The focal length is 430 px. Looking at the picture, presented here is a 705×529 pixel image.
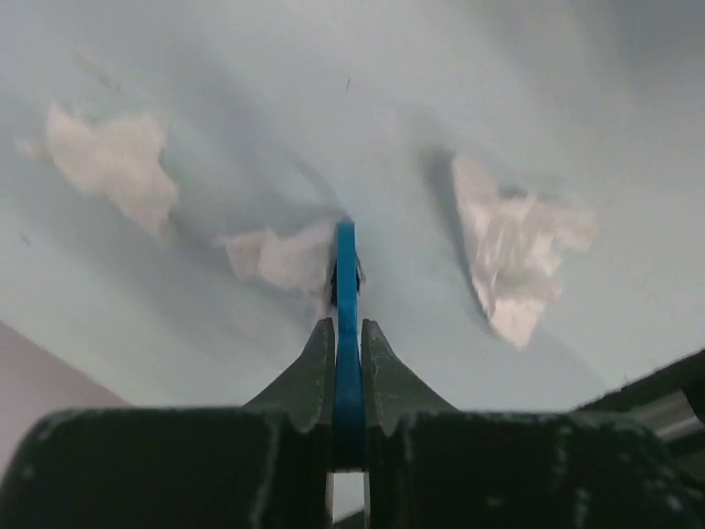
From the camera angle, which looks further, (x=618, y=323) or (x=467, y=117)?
(x=618, y=323)

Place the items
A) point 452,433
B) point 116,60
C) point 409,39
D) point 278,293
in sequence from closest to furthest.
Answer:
point 452,433 < point 409,39 < point 116,60 < point 278,293

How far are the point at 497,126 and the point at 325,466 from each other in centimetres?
16.2

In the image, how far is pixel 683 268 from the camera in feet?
0.636

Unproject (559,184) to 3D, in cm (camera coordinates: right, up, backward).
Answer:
(8.8, 3.6, -18.5)

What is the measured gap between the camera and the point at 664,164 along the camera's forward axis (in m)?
0.172

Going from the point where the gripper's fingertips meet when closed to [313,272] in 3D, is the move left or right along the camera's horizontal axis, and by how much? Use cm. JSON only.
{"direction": "left", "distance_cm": 2.2}

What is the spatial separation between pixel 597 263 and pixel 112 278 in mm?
282

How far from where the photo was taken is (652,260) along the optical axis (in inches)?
7.67

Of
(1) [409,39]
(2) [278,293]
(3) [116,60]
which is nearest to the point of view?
(1) [409,39]

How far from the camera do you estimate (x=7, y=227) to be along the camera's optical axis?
0.898ft

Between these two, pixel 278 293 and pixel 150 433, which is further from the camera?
pixel 278 293

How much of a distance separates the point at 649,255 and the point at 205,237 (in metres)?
0.224

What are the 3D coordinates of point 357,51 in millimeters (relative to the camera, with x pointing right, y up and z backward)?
(0, 88, -174)

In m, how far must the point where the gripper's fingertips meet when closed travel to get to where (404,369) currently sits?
0.055

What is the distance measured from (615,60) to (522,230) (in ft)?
0.248

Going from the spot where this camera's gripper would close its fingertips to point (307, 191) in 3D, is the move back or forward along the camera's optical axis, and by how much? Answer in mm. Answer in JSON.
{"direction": "forward", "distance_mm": 63}

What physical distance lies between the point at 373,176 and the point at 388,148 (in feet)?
0.051

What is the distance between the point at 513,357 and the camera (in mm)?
243

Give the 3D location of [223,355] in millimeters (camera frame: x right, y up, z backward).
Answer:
(-92, -60, -296)

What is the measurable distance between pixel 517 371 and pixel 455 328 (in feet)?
0.153

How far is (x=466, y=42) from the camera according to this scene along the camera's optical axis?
164 millimetres

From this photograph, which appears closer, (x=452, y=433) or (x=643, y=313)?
(x=452, y=433)

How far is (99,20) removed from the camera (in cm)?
18.9

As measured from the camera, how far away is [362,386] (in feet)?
0.289

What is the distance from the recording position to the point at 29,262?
0.942 feet

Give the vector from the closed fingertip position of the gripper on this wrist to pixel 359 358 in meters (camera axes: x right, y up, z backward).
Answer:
(0.003, -0.004, 0.045)
